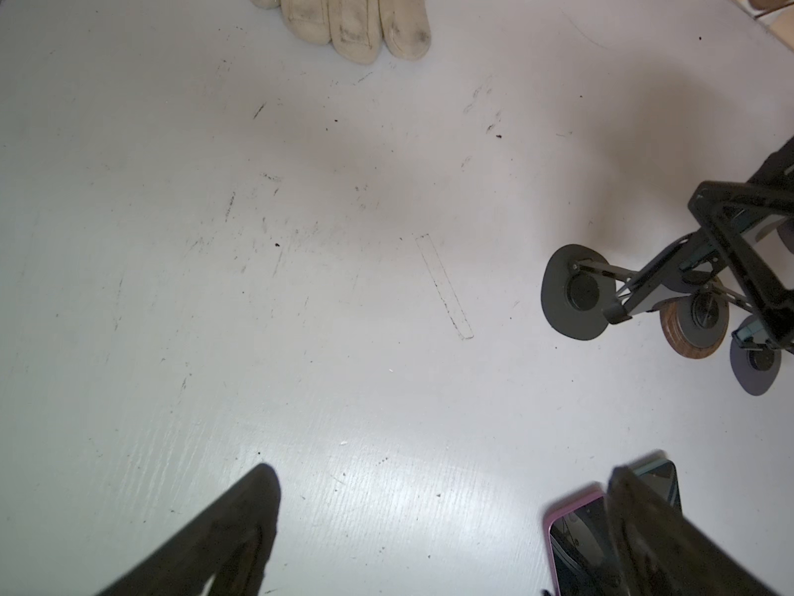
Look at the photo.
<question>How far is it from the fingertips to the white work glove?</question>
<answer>11 inches</answer>
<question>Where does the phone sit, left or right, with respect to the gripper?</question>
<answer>Right</answer>
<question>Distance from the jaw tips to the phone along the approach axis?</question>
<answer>4 inches</answer>
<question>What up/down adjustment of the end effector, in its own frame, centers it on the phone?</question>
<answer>10 inches down</answer>
